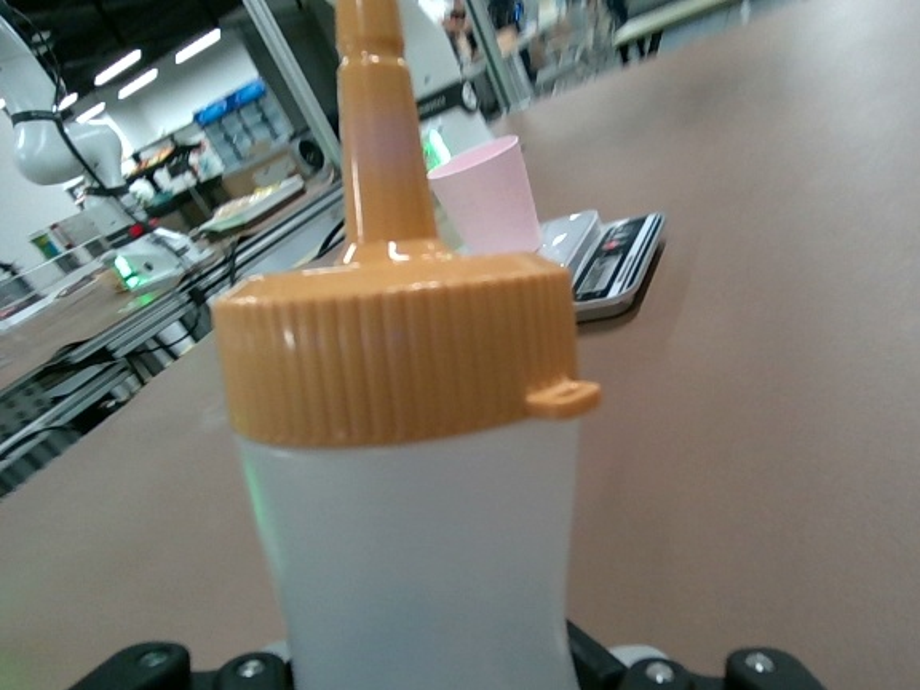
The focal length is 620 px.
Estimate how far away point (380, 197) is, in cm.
8.4
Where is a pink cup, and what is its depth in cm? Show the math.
Location: (481, 187)
Opposite edges: (446, 211), (529, 191)
Span in pixels = √((529 - 446)² + (211 - 191)²) = 85 px
Real span ≈ 6.4 cm
Distance = focal length × real span / span in pixels = 620 × 6.4 / 85 = 46.7 cm
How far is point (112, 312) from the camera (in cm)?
146.4
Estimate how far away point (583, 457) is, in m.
0.32
